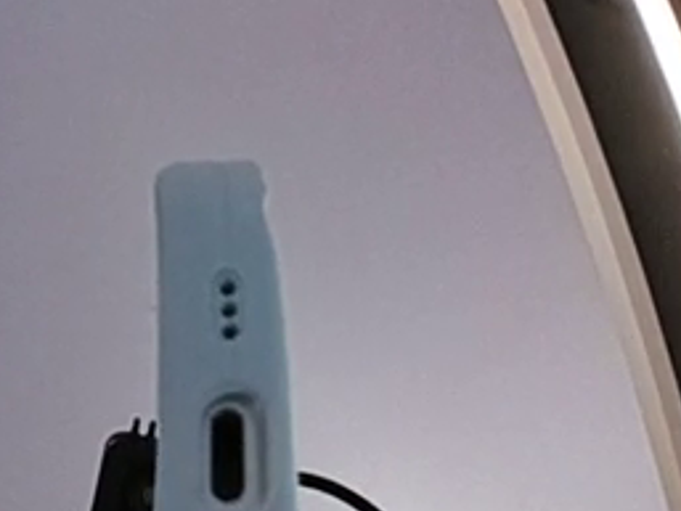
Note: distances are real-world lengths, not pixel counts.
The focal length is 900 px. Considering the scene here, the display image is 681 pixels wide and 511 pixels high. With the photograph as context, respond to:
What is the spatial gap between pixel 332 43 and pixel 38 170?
30.7cm

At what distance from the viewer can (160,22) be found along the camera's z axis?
793 mm

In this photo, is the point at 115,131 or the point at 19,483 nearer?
the point at 19,483

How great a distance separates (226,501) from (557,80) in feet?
8.980

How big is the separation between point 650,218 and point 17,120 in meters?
2.447

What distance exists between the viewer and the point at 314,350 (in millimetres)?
815

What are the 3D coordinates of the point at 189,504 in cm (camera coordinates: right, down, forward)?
(-1.2, 2.1, 7.5)

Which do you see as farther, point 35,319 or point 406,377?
point 406,377

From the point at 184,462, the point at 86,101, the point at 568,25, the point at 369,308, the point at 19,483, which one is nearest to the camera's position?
the point at 184,462

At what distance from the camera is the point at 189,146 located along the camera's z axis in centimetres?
79.1

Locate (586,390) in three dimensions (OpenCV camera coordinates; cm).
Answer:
(25.9, 14.3, 92.2)

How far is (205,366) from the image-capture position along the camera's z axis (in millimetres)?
81

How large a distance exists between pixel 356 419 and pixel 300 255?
159 millimetres

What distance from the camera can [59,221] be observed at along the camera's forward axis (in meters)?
0.742

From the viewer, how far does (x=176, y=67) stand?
794mm

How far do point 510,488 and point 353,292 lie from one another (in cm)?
25.8

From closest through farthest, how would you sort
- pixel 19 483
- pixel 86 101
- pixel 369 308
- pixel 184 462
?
pixel 184 462
pixel 19 483
pixel 86 101
pixel 369 308

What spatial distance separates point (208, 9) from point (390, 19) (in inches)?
7.41

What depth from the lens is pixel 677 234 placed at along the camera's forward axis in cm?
277.9

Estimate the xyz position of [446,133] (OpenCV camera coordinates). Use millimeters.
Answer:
(106, -119, 890)

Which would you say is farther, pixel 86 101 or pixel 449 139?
pixel 449 139

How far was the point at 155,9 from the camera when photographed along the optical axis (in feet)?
2.596

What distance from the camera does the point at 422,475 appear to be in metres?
0.843
